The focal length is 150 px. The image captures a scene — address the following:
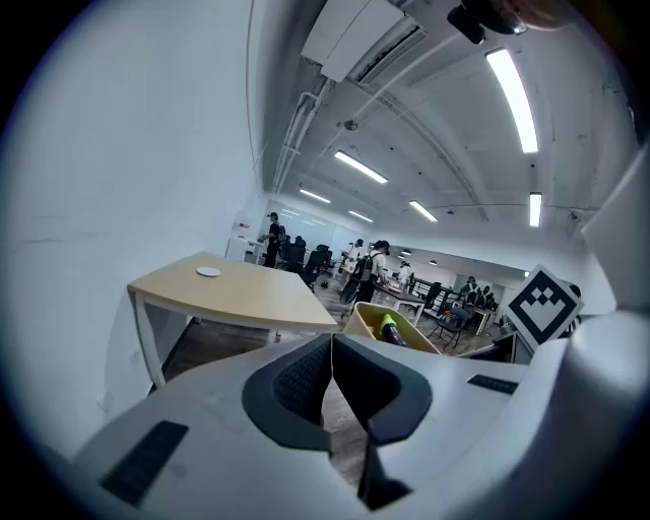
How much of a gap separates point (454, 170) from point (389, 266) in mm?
3925

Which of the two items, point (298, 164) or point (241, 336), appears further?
point (298, 164)

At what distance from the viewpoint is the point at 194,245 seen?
1.020 m

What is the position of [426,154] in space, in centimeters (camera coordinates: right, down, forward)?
(198.1, -208.2, 238.2)

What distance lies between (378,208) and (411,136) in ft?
11.639

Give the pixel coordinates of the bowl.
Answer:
[365,322]

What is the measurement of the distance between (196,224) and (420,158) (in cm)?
385.8

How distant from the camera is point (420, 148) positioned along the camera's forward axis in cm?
229.3

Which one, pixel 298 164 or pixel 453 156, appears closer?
pixel 453 156

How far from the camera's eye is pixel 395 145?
2.541 meters

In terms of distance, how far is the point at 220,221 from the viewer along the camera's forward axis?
156.1cm

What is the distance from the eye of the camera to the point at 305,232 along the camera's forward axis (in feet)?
17.882

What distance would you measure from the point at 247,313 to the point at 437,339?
3435 millimetres

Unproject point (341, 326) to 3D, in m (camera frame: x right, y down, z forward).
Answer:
(0.237, 1.040, 2.244)

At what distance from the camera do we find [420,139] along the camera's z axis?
6.804ft

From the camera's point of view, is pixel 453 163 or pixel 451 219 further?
pixel 451 219

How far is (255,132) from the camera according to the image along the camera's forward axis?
147.0cm

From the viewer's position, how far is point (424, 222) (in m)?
5.010
